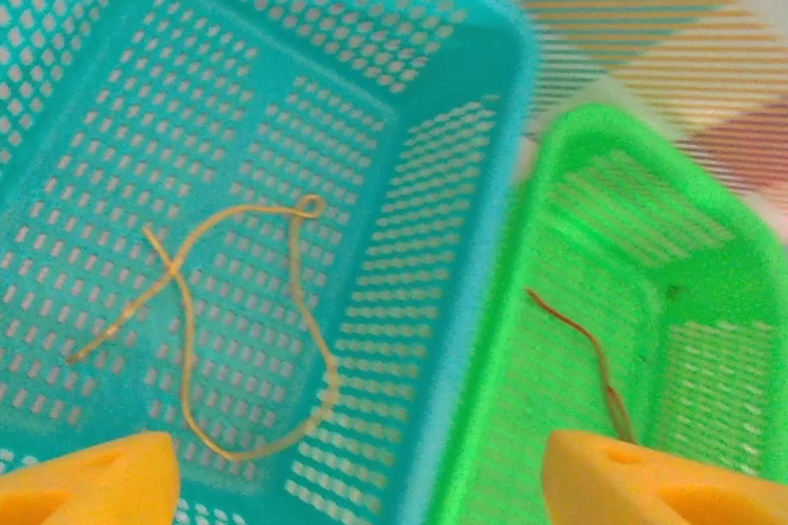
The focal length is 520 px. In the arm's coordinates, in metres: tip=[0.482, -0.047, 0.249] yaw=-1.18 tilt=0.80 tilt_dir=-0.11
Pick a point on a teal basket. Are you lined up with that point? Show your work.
Teal basket: at (496, 206)
Spot straight below the gripper: (179, 411)
Offset right in the picture ≈ 0.137 m
Offset up in the picture ≈ 0.102 m
Picture right, in the arm's axes = (cos(yaw), sin(yaw)) = (cos(-1.18), sin(-1.18)) = (0.381, -0.925)
Picture up, in the arm's axes = (-sin(yaw), cos(yaw)) = (0.925, 0.381)
Move = offset right × picture right + offset up × picture up = 0.137 × (0.381, -0.925) + 0.102 × (0.925, 0.381) = (0.147, -0.088) m
New position = tip + move = (0.482, -0.047) + (0.147, -0.088) = (0.629, -0.135) m
Length of the move = √(0.147² + (-0.088)²) = 0.171 m
Lined up (within 0.02 m)? 0.171 ≥ 0.02, so no
